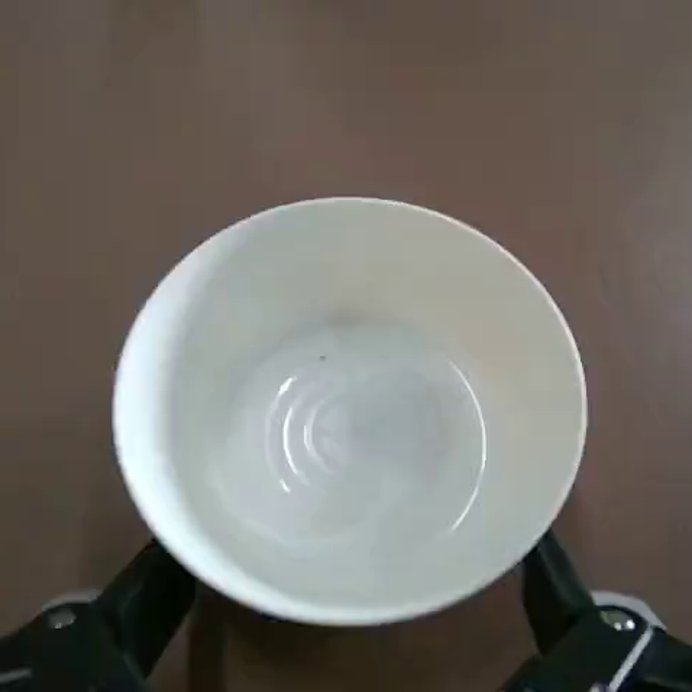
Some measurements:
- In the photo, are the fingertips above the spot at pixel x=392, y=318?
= No
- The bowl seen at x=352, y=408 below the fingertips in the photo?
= No
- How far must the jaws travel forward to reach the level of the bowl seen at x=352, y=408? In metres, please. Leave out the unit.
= 0.034
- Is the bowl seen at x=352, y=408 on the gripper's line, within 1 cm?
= No
